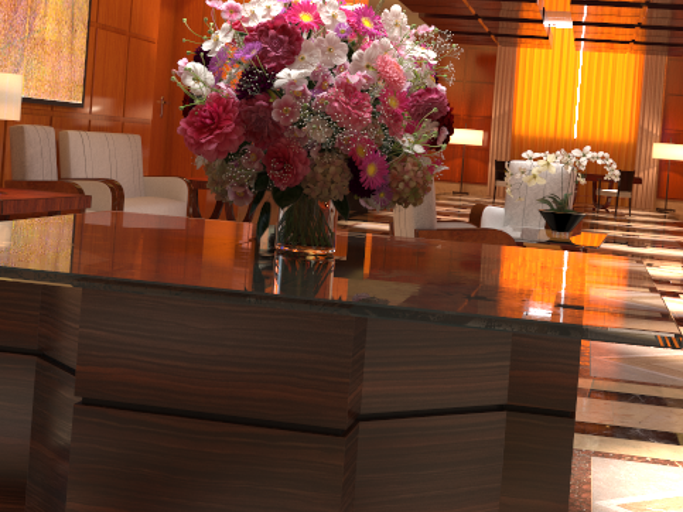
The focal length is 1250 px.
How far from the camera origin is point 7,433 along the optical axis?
283 centimetres

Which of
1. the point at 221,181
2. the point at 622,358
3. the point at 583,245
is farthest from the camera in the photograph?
the point at 583,245

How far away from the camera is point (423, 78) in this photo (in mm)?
2800

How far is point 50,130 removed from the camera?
9.08m

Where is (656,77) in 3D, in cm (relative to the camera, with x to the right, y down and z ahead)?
(724, -411, 2861)

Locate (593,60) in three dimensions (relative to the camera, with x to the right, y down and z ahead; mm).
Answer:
(5849, -4550, 28909)

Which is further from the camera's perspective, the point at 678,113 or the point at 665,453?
the point at 678,113

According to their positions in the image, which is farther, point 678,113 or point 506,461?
point 678,113

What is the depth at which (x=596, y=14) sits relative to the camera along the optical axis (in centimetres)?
1934

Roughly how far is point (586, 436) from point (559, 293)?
2.33m

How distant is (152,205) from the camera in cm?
1041

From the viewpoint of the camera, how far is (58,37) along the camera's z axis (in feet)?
32.5

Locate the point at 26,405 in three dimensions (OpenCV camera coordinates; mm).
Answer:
(-701, 330, 2813)

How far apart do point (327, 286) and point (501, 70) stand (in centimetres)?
2758

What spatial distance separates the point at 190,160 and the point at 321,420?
1187 cm

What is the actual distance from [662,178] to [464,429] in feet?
89.9

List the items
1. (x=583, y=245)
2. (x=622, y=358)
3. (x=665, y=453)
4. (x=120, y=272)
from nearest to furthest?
(x=120, y=272) < (x=665, y=453) < (x=622, y=358) < (x=583, y=245)

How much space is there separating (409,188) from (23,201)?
4983mm

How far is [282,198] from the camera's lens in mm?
2752

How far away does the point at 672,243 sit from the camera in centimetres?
1650

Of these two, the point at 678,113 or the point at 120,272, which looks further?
the point at 678,113

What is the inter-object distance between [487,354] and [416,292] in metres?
0.33

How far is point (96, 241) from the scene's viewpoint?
282cm
